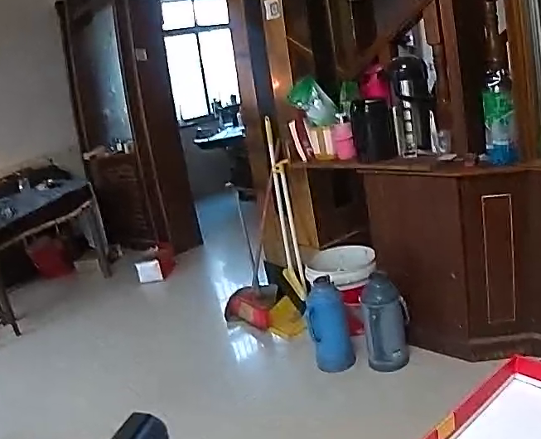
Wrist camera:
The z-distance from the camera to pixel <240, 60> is 2.4 metres.
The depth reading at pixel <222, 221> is 4.4 metres.
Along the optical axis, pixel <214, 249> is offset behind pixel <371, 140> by 1.9 metres.
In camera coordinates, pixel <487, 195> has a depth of 1.6 metres.
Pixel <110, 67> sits 4.2 metres from the camera.
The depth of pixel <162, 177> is 3.8 metres.
